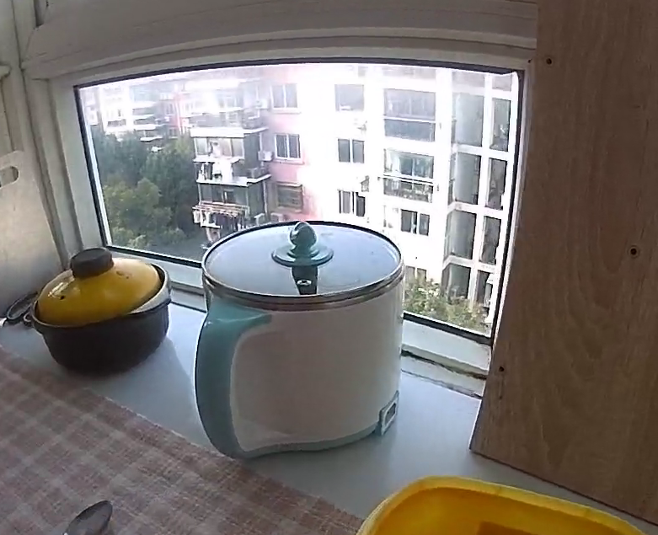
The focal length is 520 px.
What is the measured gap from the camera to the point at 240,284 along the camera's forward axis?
1.264ft

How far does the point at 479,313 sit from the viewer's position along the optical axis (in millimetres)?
543

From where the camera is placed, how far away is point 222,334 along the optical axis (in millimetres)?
352

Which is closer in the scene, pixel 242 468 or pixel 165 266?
pixel 242 468

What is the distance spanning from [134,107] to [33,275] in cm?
30.5

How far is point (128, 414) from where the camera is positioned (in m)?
0.464

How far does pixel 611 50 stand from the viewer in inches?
11.94

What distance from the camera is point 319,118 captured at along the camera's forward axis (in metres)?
0.561

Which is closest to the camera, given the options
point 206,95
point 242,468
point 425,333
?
point 242,468

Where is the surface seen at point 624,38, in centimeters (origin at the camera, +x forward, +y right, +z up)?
(29.5, 20.5, 17.3)

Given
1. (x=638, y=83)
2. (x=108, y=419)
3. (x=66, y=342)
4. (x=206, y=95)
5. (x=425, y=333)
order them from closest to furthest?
(x=638, y=83) < (x=108, y=419) < (x=66, y=342) < (x=425, y=333) < (x=206, y=95)

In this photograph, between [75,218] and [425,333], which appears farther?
[75,218]

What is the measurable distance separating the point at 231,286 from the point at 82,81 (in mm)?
508

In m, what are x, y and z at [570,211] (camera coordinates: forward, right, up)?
(0.347, 0.174, 0.048)

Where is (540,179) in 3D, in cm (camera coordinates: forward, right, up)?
(35.5, 15.3, 7.0)

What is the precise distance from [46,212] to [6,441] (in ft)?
1.435

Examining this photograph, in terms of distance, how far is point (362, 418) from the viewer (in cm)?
41.9

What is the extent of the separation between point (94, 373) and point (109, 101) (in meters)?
0.418

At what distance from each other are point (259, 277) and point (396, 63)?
0.257 metres

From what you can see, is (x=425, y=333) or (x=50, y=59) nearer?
(x=425, y=333)

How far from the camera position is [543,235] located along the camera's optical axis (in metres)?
0.363

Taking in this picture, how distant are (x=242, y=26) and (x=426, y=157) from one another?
22.4cm

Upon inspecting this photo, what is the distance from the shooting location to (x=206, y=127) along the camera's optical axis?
0.640m
